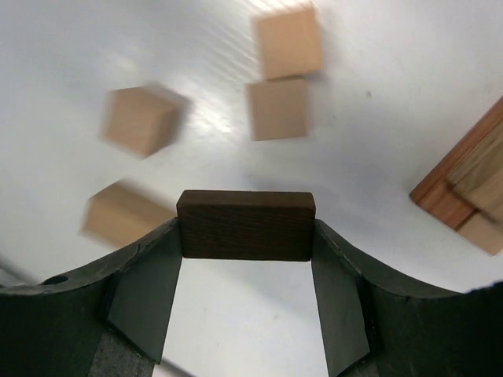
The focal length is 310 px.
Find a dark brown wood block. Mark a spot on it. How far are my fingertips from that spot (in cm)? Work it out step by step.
Where the fingertips would meet: at (246, 225), depth ≈ 14.9 cm
Dark brown wood block: at (246, 225), depth ≈ 13.2 cm
Forward = object depth - fingertip depth = 13.2 - 14.9 = -1.7 cm
Right of the fingertips ≈ 0.0 cm
Down from the fingertips ≈ -0.2 cm
Total distance = √(forward² + right² + down²) = √((-1.7)² + 0.0² + (-0.2)²) = 1.7 cm
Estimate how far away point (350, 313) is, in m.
0.08
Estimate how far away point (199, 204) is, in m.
0.13
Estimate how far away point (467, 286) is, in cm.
21.5
